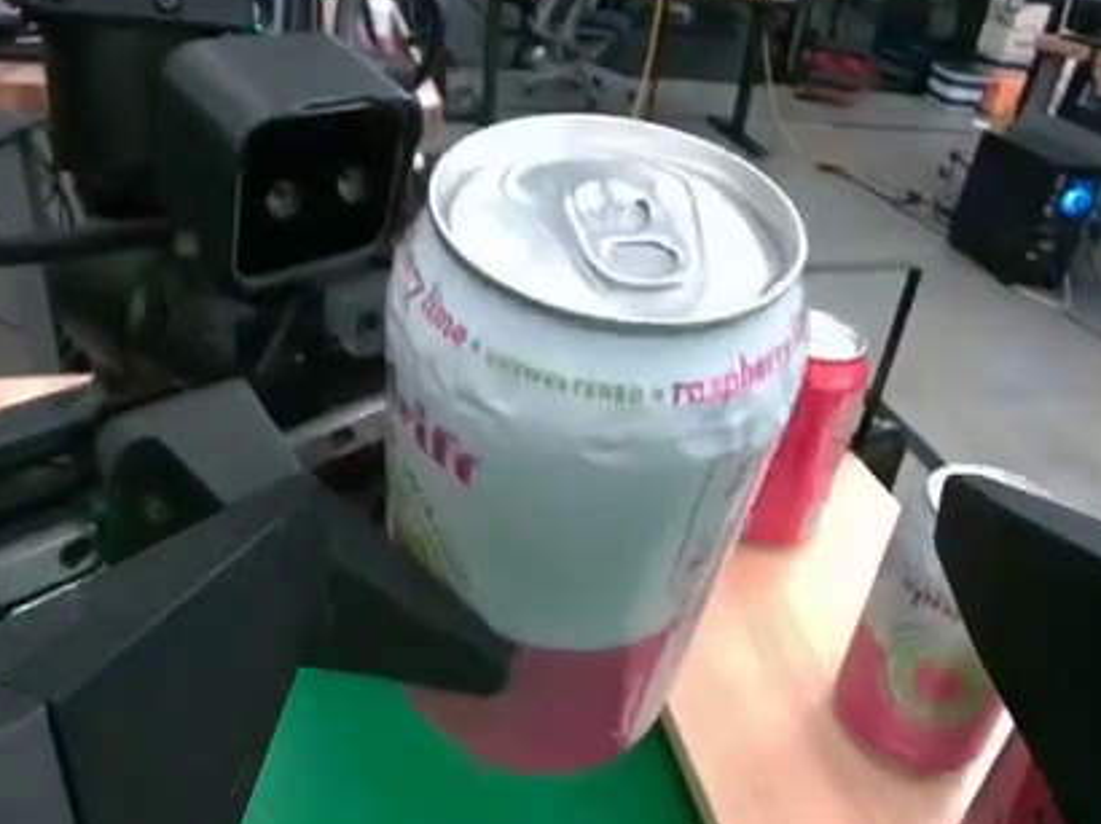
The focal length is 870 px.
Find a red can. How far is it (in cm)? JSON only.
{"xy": [833, 387], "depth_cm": 42.6}
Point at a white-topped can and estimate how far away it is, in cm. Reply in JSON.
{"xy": [594, 280], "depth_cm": 11.5}
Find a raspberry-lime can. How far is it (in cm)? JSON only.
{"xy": [917, 699], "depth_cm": 34.2}
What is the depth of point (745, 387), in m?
0.116
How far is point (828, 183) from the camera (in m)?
4.023
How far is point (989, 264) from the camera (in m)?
3.227
